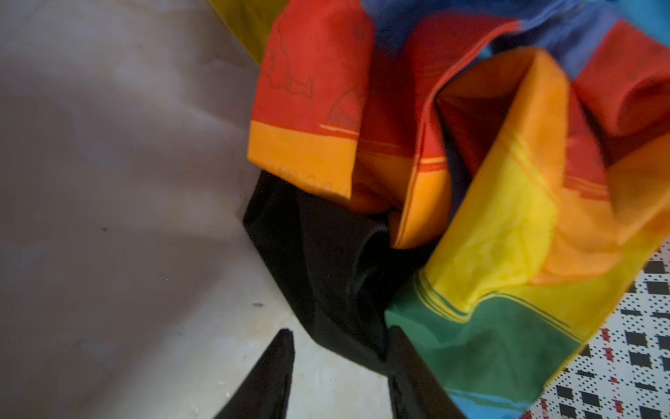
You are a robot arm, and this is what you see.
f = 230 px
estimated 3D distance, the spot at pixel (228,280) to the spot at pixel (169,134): 7.1 centimeters.
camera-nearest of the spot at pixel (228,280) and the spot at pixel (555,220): The spot at pixel (555,220).
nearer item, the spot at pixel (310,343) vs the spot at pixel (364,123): The spot at pixel (364,123).
